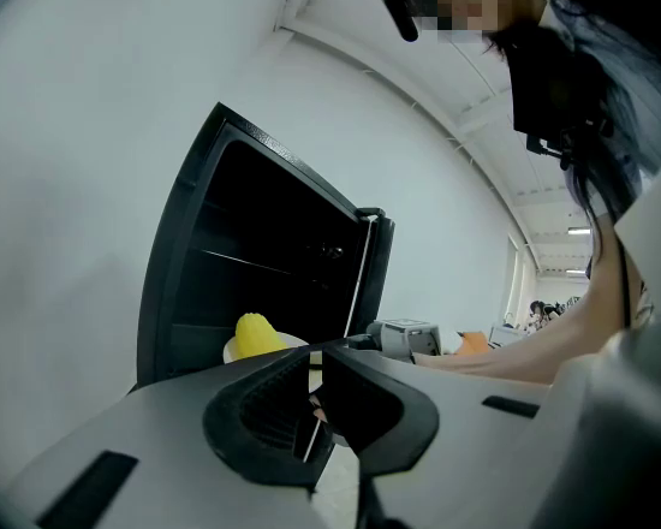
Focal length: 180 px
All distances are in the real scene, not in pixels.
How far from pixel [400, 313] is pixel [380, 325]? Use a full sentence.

The direct distance between pixel [380, 325] and pixel [400, 313] works out to 1.3m.

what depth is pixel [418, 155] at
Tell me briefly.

Looking through the camera, pixel [418, 155] is about 1.5m away.

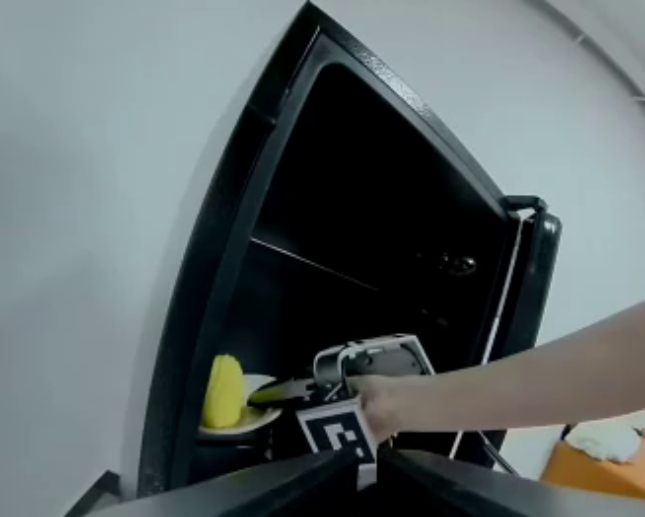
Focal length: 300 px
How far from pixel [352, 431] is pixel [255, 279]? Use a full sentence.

The direct distance between pixel [255, 279] and pixel [352, 431] works out to 0.3m.

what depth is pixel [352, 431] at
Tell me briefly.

Looking through the camera, pixel [352, 431] is about 0.2m away.

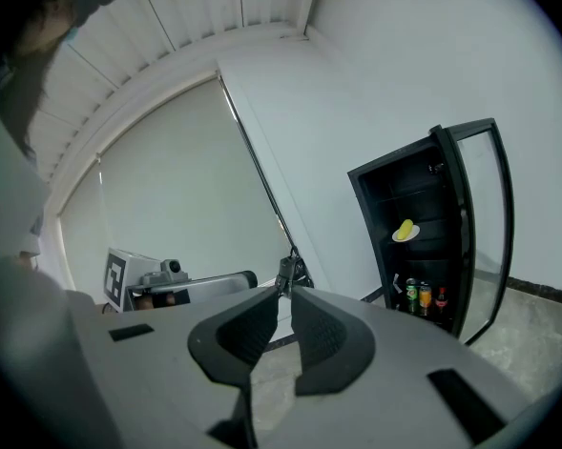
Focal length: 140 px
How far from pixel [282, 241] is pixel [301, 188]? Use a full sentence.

The direct distance between pixel [301, 188] and pixel [282, 241] works out to 0.5m.

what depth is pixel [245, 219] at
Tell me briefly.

Looking through the camera, pixel [245, 219] is about 1.2m away.

